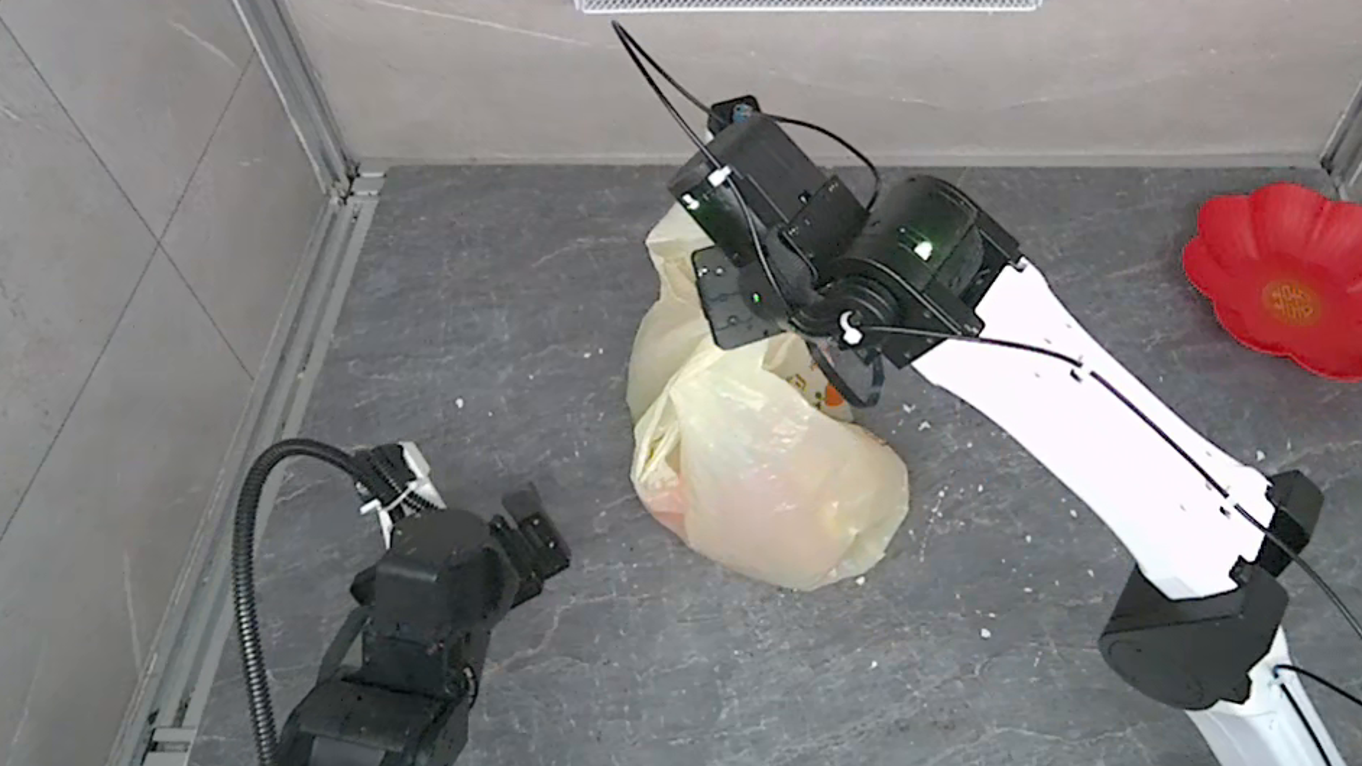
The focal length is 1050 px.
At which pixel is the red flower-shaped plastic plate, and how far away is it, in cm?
(1323, 283), 112.3 cm
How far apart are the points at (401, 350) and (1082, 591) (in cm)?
69.7
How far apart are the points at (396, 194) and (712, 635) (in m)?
0.635
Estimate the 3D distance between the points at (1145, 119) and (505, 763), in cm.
91.8
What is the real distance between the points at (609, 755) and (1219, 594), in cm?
52.8
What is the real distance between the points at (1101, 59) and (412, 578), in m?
0.889
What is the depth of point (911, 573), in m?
0.916
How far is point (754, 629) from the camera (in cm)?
88.7
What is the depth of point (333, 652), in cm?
61.0
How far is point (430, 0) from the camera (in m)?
1.093
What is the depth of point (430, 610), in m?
0.593
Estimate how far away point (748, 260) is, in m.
0.548
